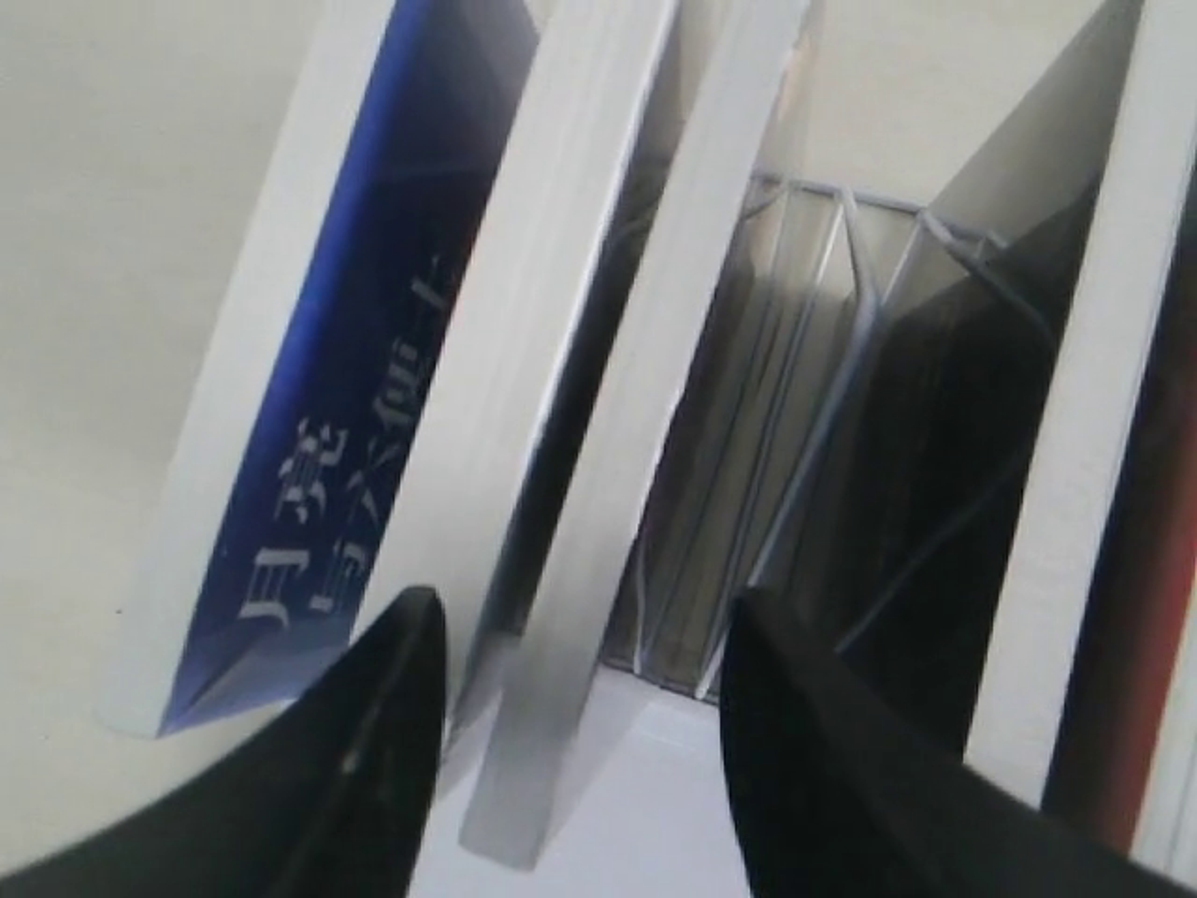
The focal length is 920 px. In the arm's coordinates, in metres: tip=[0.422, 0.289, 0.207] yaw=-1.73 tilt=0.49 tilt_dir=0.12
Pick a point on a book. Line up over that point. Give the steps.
Book: at (285, 476)
Spot straight below the gripper: (592, 653)
Gap right in the picture ≈ -0.052 m
Gap up in the picture ≈ 0.023 m
Picture right, in the arm's axes = (cos(yaw), sin(yaw)) = (cos(-1.73), sin(-1.73)) = (-0.159, -0.987)
Picture up, in the arm's axes = (-sin(yaw), cos(yaw)) = (0.987, -0.159)
Move = gap right * picture right + gap up * picture up = -0.052 * (-0.159, -0.987) + 0.023 * (0.987, -0.159) = (0.031, 0.048) m
Goal = tip + move = (0.422, 0.289) + (0.031, 0.048) = (0.453, 0.337) m
Length of the move = sqrt(0.031^2 + 0.048^2) = 0.057 m
Already lined up (within 0.02 m)? 0.057 >= 0.02, so no
